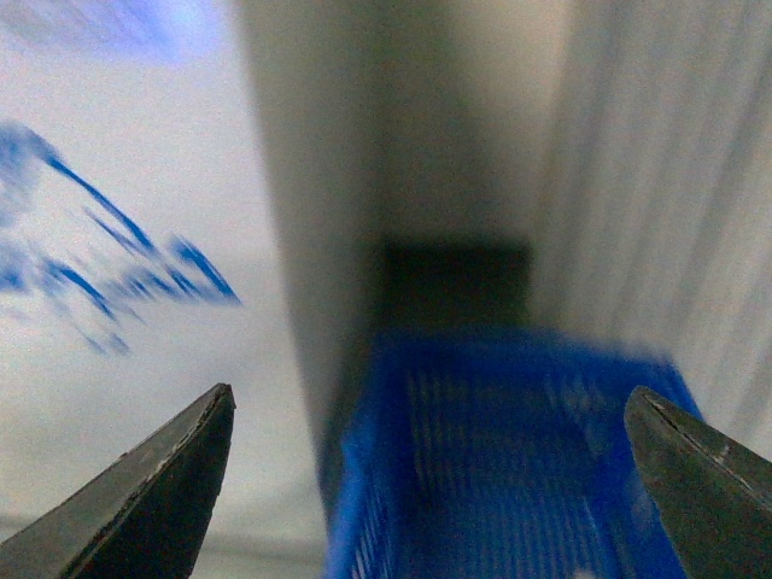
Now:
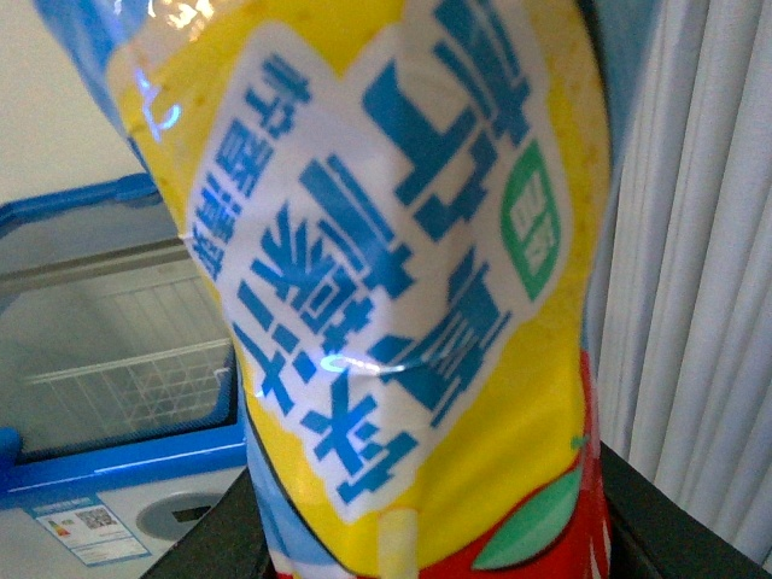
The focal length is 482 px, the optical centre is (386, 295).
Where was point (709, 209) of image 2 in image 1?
out of view
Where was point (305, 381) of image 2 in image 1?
moved
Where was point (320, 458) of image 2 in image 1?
moved
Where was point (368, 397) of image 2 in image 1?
out of view
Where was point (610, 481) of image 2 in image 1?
on the gripper
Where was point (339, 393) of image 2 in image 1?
moved
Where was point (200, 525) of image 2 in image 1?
on the gripper
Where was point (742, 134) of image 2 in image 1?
out of view
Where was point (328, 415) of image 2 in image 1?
moved
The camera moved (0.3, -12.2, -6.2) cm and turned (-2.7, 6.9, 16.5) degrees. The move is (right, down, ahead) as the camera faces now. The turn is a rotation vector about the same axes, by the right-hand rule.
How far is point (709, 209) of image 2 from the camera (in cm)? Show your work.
In image 1: out of view, so can't triangulate
Depth ~ 36.9 cm
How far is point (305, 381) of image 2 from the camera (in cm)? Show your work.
In image 1: it moved, so can't triangulate
Depth ~ 5.8 cm
